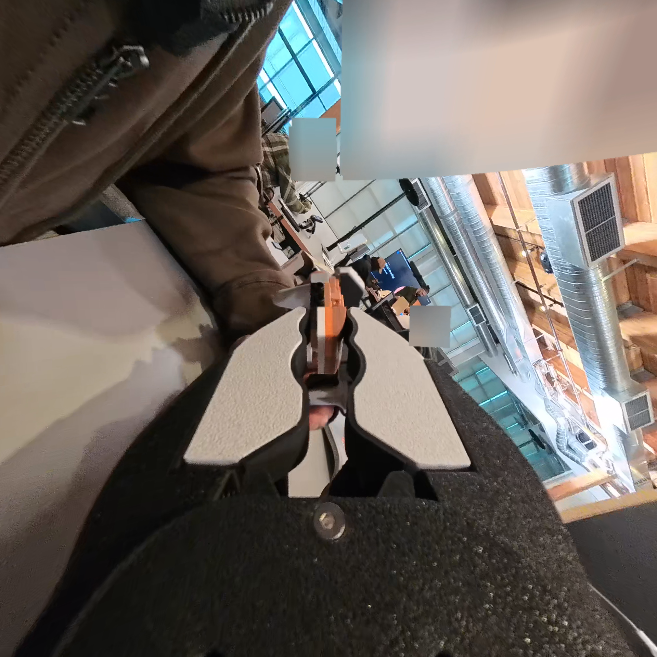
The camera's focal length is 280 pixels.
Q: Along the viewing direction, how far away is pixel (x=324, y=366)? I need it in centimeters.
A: That's 12.6 cm.
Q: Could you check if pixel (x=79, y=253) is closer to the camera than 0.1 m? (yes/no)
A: No
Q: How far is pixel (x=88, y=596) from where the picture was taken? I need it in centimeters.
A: Looks like 4.3 cm.
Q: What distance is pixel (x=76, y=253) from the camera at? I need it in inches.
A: About 7.5 in.
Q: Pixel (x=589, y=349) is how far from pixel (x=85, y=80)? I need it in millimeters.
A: ~4465 mm
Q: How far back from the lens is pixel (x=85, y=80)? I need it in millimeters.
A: Roughly 112 mm from the viewpoint.
